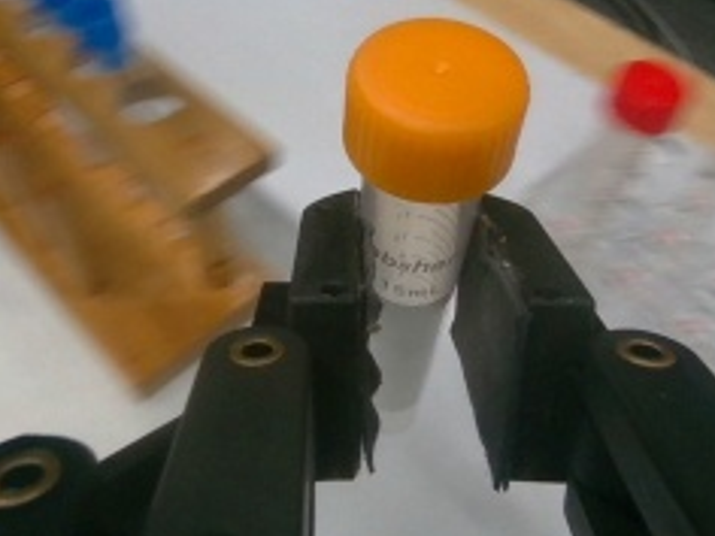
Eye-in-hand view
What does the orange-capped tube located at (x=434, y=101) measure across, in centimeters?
It's about 1.5 cm across.
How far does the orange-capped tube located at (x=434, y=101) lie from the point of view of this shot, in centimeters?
Roughly 5.9 cm.
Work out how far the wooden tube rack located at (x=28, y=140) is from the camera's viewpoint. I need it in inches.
The camera is 11.8 in from the wooden tube rack located at (x=28, y=140).
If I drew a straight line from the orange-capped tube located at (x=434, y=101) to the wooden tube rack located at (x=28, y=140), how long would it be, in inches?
Looks like 11.2 in.
